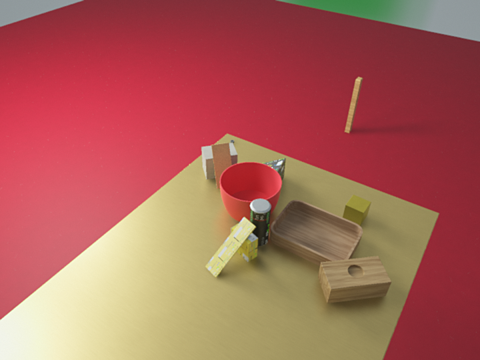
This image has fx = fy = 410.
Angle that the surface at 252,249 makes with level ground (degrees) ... 90
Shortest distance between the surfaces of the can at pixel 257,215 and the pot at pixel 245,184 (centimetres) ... 2.0
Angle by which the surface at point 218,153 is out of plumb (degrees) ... 31
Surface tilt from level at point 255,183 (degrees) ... 75
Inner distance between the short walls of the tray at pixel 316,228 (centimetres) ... 21.0
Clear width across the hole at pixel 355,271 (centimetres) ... 3.9
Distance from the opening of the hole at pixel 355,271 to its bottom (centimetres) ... 0.9
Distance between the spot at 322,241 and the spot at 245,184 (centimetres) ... 30.4
